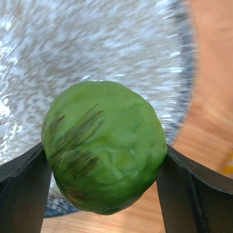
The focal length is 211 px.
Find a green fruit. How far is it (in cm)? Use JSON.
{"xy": [104, 145], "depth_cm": 9.0}
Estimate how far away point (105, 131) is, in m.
0.091
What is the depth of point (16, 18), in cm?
17.1
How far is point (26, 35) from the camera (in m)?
0.176
